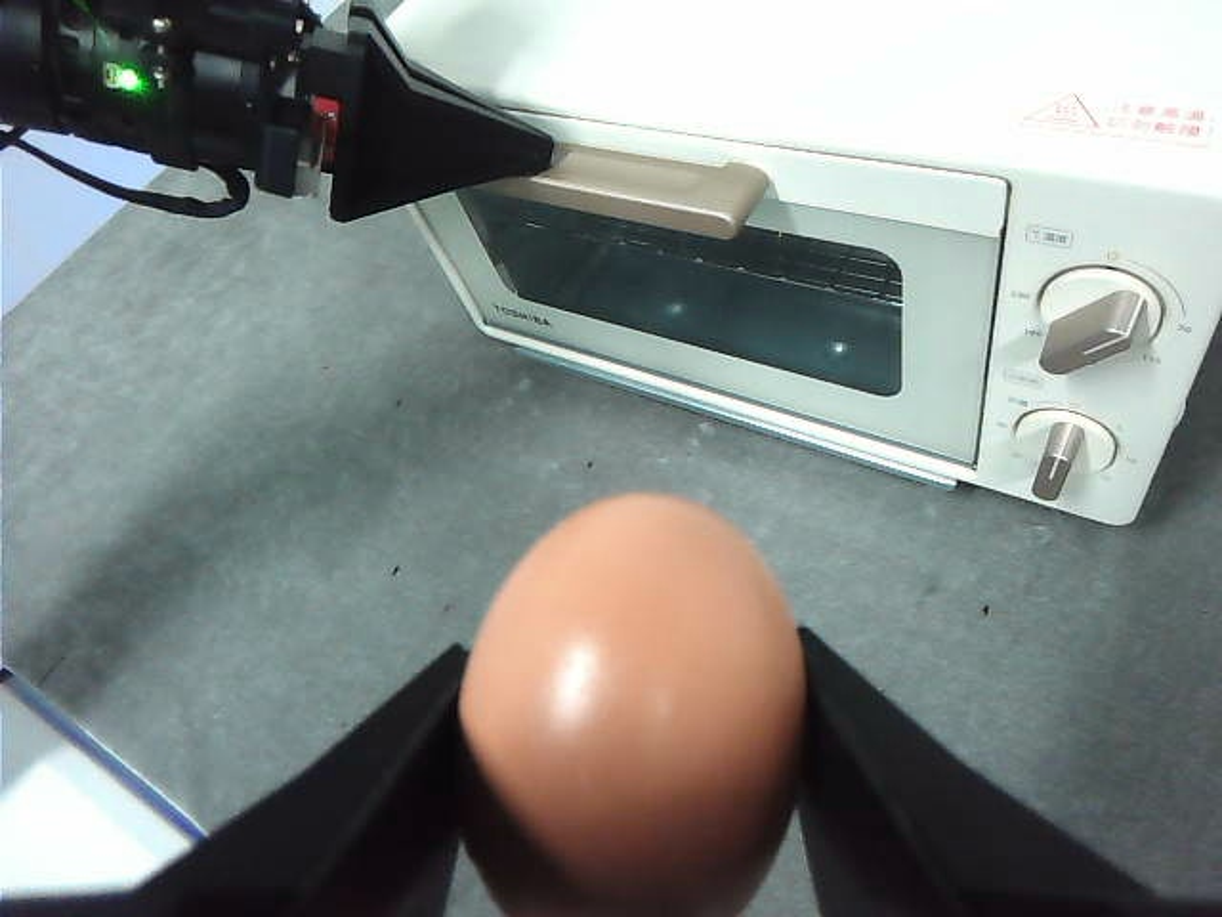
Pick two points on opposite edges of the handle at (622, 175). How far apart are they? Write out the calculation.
Real size ≈ 2.6 cm
Edge pixels: (615, 217), (627, 153)
Size in the image = sqrt((627 - 615)^2 + (217 - 153)^2) = 65 px
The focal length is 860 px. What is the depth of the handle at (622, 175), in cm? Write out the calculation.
Distance = focal length * real size / size in the image = 860 * 2.6 / 65 = 34.4 cm
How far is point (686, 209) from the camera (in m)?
0.30
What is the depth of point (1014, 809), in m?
0.08
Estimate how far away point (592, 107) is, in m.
0.33
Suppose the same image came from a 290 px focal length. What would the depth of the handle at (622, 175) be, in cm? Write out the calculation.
Distance = focal length * real size / size in the image = 290 * 2.6 / 65 = 11.6 cm
